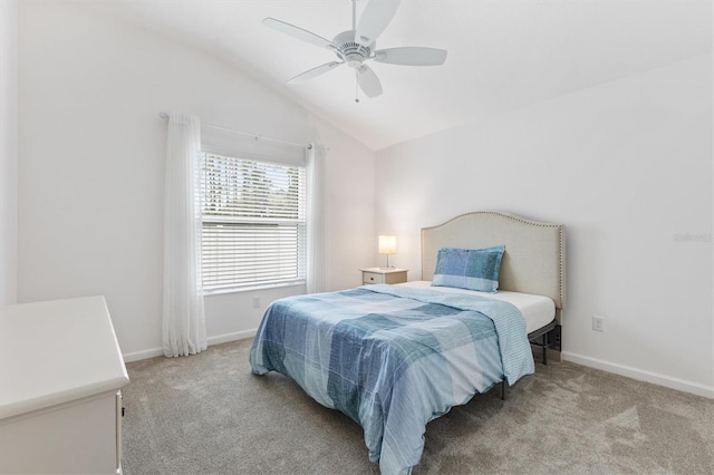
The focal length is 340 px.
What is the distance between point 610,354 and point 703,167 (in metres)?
1.58

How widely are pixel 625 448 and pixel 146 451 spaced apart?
8.49ft

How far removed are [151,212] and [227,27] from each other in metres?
1.86

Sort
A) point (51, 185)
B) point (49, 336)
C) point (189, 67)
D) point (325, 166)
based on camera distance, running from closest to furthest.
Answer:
point (49, 336) → point (51, 185) → point (189, 67) → point (325, 166)

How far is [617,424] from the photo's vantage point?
6.81 ft

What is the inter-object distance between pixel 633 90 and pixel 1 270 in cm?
471

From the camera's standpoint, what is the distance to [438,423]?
2090 millimetres

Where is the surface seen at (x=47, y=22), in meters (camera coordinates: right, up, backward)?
(-2.54, 1.76, -2.80)

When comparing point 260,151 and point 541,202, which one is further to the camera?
point 260,151

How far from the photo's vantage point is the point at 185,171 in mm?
3307

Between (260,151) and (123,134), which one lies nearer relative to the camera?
(123,134)

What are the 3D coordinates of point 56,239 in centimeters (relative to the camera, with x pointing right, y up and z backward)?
(-248, -1, -282)

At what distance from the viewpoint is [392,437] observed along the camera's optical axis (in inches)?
60.8

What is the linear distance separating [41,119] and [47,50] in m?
0.58

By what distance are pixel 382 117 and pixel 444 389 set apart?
325cm

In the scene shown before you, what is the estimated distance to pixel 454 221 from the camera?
12.8 feet

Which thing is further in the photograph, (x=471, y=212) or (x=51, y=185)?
(x=471, y=212)

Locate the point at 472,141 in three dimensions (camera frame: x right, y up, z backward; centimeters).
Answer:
(129, 108, -383)

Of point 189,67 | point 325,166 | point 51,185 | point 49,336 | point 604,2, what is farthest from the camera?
point 325,166

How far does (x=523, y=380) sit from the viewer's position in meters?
2.69

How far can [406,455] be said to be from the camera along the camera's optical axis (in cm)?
151

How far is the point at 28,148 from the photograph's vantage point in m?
2.71

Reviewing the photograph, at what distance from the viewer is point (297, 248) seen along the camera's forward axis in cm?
431
